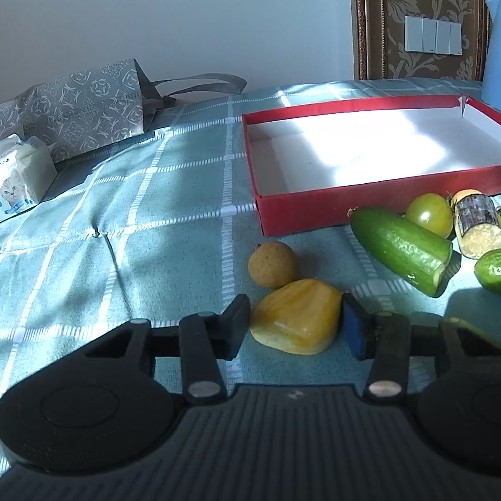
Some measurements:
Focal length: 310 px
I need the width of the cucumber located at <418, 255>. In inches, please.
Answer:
1.2 inches
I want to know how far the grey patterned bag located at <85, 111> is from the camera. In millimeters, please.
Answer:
363 millimeters
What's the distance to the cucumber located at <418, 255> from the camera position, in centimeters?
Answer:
16.2 centimeters
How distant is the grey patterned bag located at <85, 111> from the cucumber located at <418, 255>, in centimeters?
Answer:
47.4 centimeters
